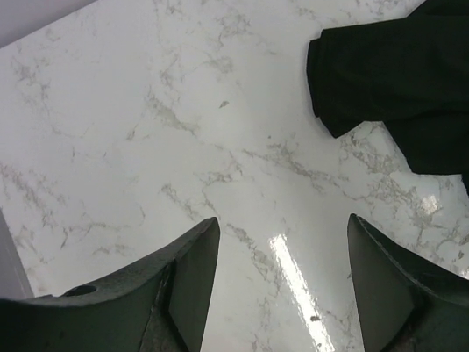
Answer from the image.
1. The gripper must shift which way to line up with the black cloth near (460, 81), left or right?
a. right
b. left
a. right
2. Robot, how far forward along the tool axis is the black cloth near (460, 81) from your fingertips?
a. 14.0 cm
b. 20.2 cm
c. 9.8 cm
d. 29.0 cm
b. 20.2 cm
